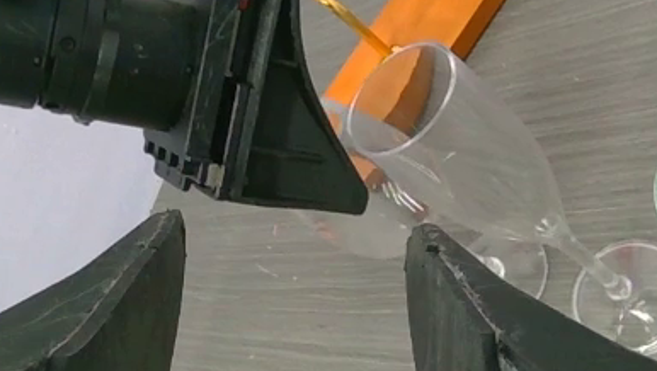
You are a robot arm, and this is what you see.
depth from camera for pixel (225, 225)
Round it. Tell me briefly.
Along the camera's viewing axis, pixel (225, 225) is 29 in out.
Give me the direct distance from pixel (339, 317) to pixel (577, 271). Round it. Tell me briefly.
distance from pixel (339, 317) to pixel (577, 271) is roughly 7 in
So how much further back is pixel (7, 274) than pixel (339, 317), then? Round it. Tell me briefly.
Measured from the camera, pixel (7, 274) sits behind pixel (339, 317) by 10 in.
For this image, determine the depth of pixel (599, 368). Round it. Tell me briefly.
The camera is separated from pixel (599, 368) by 3 in.
Tell me which of pixel (235, 57) and pixel (574, 295) is more distant from the lens. Tell me briefly.
Depth comparison of pixel (235, 57) and pixel (574, 295): the farther is pixel (574, 295).
From the camera, how far is pixel (577, 271)? Round it. Tell me briefly.
From the viewpoint of this photo, pixel (577, 271) is 17 in away.
Give an estimate of the distance between pixel (235, 57) and pixel (599, 368). Round it. Tell me briefly.
The real-world distance between pixel (235, 57) and pixel (599, 368) is approximately 10 in.
